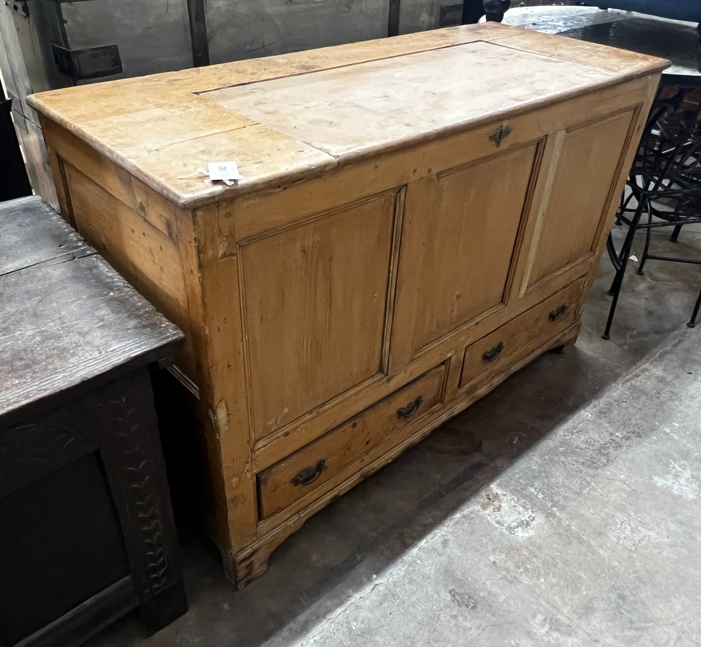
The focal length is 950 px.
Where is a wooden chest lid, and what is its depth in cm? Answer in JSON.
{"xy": [328, 102], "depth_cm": 193.6}
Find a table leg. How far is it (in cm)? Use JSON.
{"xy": [142, 496], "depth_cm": 178.2}
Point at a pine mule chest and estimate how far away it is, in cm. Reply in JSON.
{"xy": [348, 244], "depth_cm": 184.1}
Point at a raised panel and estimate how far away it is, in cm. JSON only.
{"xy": [315, 308], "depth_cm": 186.9}
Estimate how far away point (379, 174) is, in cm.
179.1
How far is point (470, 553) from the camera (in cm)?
220.0
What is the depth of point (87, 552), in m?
1.785
